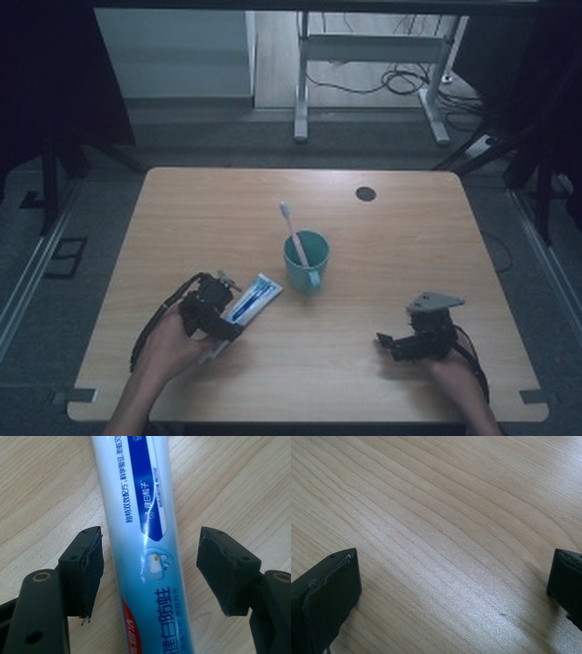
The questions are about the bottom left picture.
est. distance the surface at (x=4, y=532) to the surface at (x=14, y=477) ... 4 cm
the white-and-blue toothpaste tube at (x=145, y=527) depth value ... 10 cm
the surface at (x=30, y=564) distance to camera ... 13 cm
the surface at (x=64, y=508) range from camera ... 13 cm
